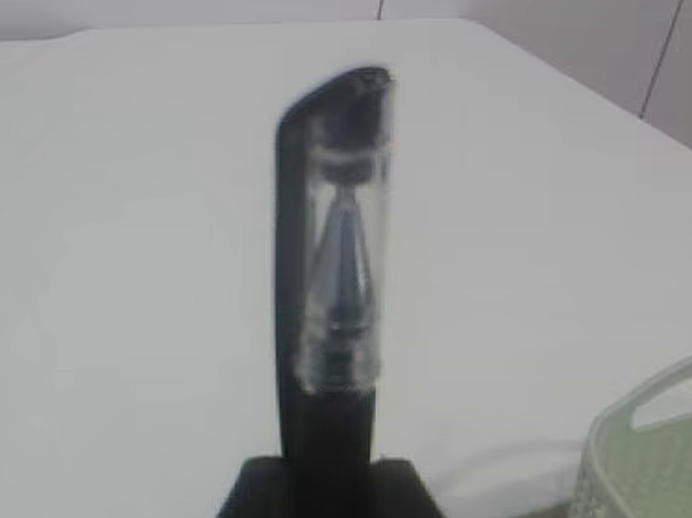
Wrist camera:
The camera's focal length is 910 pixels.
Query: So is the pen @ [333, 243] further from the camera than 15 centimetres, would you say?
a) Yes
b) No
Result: b
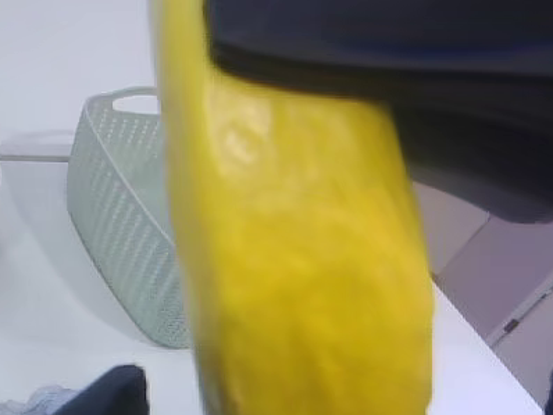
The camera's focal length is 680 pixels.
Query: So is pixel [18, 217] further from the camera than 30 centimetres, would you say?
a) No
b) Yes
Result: b
